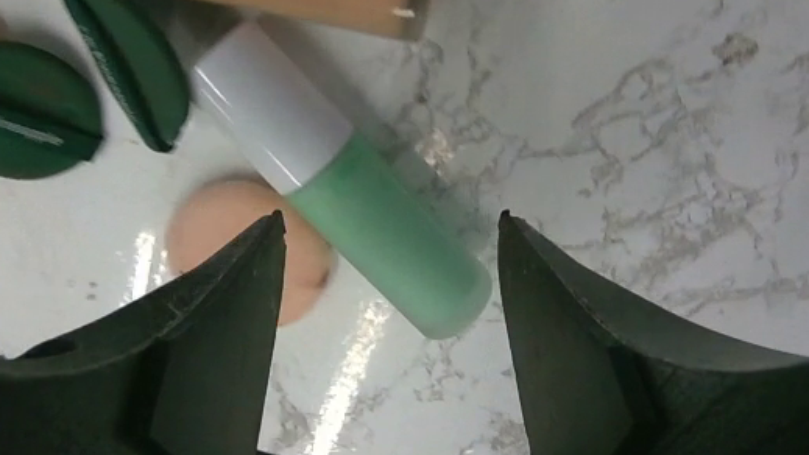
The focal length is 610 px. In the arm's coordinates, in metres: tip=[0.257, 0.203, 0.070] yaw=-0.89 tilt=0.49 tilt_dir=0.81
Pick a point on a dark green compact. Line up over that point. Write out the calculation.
Dark green compact: pixel (3, 106)
Where the gripper would land: (402, 143)
Offset right in the image ≈ -0.123 m
Offset up in the image ≈ 0.017 m
Image right, in the arm's axes = (cos(yaw), sin(yaw)) = (cos(-0.89), sin(-0.89)) = (0.629, -0.777)
Image up, in the arm's axes = (-sin(yaw), cos(yaw)) = (0.777, 0.629)
Move = offset right · image right + offset up · image up = -0.123 · (0.629, -0.777) + 0.017 · (0.777, 0.629) = (-0.064, 0.106) m
Target = tip + move = (0.257, 0.203) + (-0.064, 0.106) = (0.193, 0.309) m
Length of the move = √((-0.064)² + 0.106²) = 0.124 m
Lined up already (within 0.02 m)? 0.124 ≥ 0.02, so no
